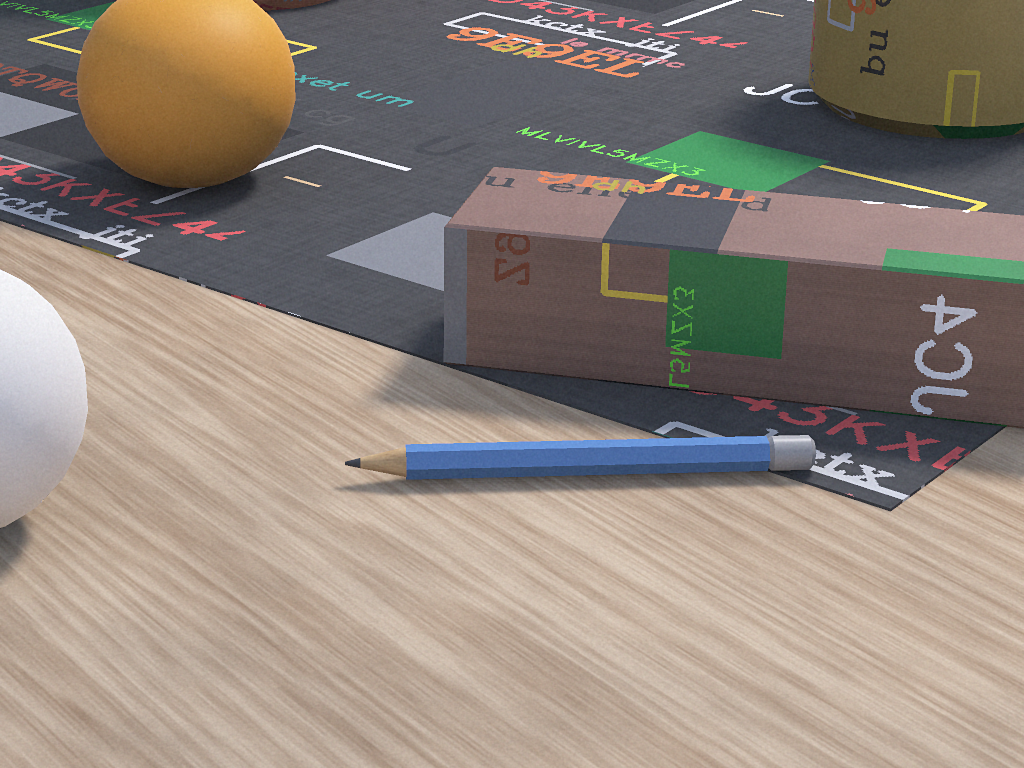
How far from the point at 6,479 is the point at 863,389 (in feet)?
0.651

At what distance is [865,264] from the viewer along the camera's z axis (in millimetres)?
499

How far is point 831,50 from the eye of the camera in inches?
28.18

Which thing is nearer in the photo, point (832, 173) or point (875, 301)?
point (875, 301)

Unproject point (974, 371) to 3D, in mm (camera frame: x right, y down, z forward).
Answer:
(105, -3, 502)

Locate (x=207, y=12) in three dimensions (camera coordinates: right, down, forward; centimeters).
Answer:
(-8.6, -10.5, 62.3)

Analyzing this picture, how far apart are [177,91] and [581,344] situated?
16.1cm

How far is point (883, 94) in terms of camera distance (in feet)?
2.307

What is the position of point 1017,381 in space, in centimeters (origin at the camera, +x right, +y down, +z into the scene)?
(11.5, -0.1, 50.1)

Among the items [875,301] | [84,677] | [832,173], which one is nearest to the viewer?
[84,677]

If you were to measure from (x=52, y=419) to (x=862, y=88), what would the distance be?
358 mm

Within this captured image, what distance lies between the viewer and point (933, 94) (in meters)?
0.697

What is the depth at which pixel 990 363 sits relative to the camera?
500 mm

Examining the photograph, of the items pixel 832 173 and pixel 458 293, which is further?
pixel 832 173

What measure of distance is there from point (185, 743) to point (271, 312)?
199mm

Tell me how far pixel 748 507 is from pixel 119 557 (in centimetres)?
13.2

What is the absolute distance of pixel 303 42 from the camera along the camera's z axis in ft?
2.631

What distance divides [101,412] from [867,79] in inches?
12.03

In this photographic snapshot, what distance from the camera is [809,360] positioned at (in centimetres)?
51.1

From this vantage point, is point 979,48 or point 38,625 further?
point 979,48

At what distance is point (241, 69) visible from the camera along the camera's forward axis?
62.1 cm

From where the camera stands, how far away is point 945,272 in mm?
495

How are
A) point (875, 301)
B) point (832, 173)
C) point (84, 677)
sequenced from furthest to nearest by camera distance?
point (832, 173), point (875, 301), point (84, 677)
